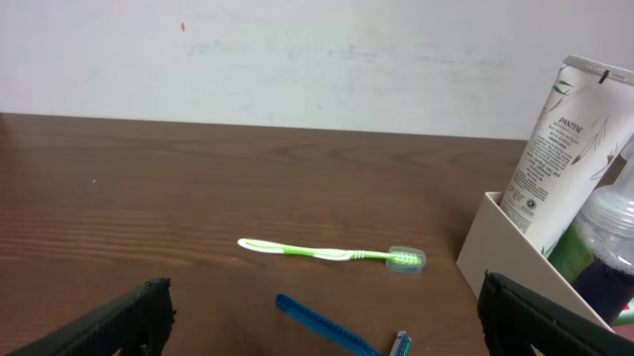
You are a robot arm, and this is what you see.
Suppose a robot must pull the tube, not push it, so it lines up with the image centre. Which side of the tube should the gripper hold, left or right?
(1) left
(2) right

(1)

Suppose someone pokes the tube so it slides left in the picture; does it go toward the centre or away from the centre of the frame?
(1) toward the centre
(2) away from the centre

(1)

